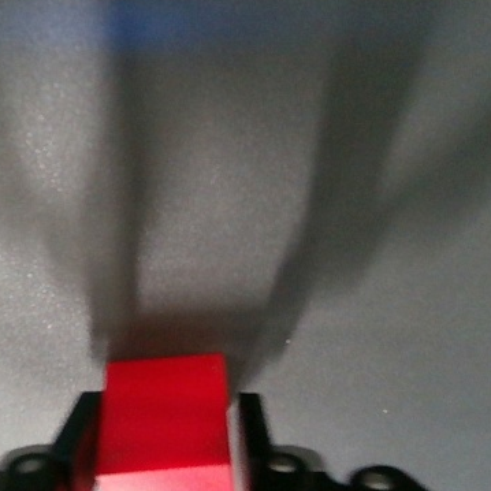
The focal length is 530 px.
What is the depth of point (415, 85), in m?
0.099
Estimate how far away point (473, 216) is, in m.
0.121
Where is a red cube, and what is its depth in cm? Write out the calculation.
Pixel: (166, 434)
Edge pixels: (99, 446), (229, 437)
Size in pixels = sqrt((229 - 99)^2 + (446 - 437)^2) = 130 px
Physical size ≈ 3.3 cm
Depth = focal length * physical size / size in pixels = 530 * 3.3 / 130 = 13.5 cm
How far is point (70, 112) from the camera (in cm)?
10.1
